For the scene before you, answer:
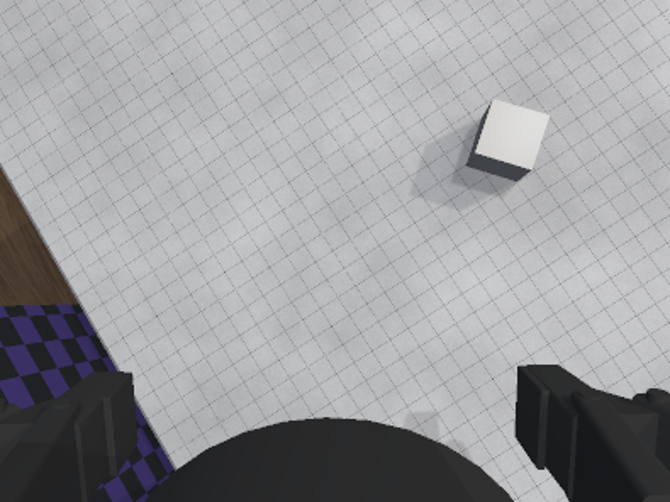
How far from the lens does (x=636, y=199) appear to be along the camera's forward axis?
0.236m

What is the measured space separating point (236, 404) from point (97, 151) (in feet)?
0.424

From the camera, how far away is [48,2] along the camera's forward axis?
261 mm

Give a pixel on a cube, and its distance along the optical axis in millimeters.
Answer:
(508, 139), 219 millimeters

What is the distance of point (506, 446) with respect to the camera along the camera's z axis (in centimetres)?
23.2

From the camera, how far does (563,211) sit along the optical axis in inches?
9.37

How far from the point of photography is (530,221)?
0.238 metres

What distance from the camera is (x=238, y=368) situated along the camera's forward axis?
0.793 feet

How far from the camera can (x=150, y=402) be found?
0.797ft

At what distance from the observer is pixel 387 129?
246mm

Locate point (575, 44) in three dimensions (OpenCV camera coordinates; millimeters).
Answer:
(102, -87, 243)

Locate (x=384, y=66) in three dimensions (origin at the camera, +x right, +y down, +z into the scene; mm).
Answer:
(21, -80, 248)
